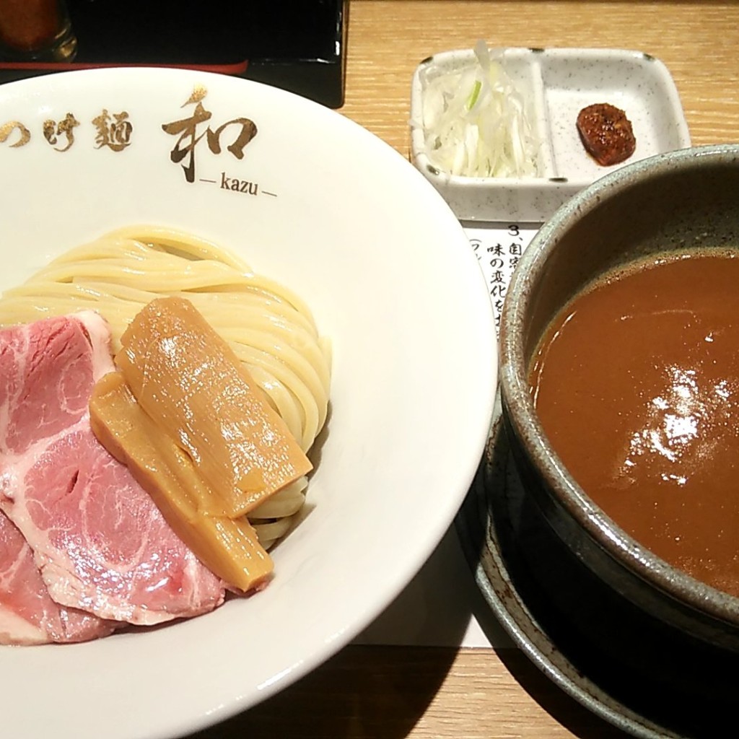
Prompt: Depth of the shredded white onion at (479, 121) minus depth of the brown bamboo shoot strip at (176, 486)? Give it in cm.
Response: roughly 14.9 centimeters

Prompt: Depth of the spot at (159, 31) minus depth of the spot at (79, 179)? Give it in cm.
Response: roughly 11.5 centimeters

Prompt: Depth of the white divided ceramic dish at (557, 125) minus depth of the spot at (375, 442)? Give it in cm.
Response: roughly 17.5 centimeters

Prompt: Distance, the brown bamboo shoot strip at (176, 486) to the shredded white onion at (479, 121)? Give it in cm.
Response: roughly 24.0 centimeters

